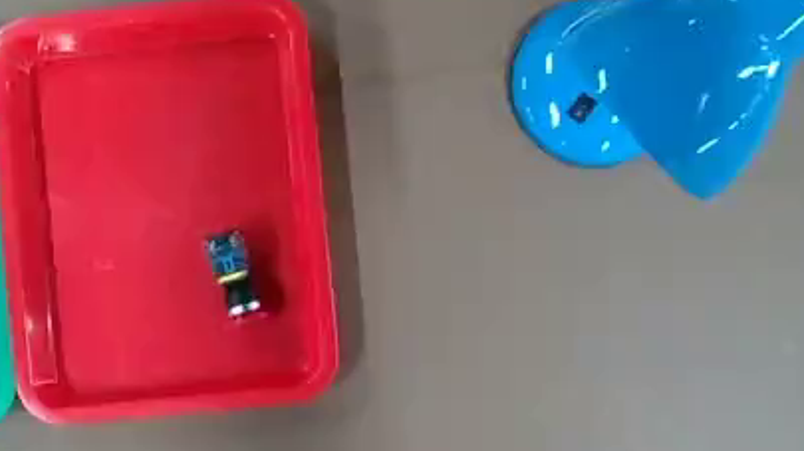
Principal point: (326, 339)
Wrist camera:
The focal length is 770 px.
Query: Tell me the x, y and z of the blue lamp as seen from the camera, in mm, with x right, y down, z forward.
Result: (152, -118, 337)
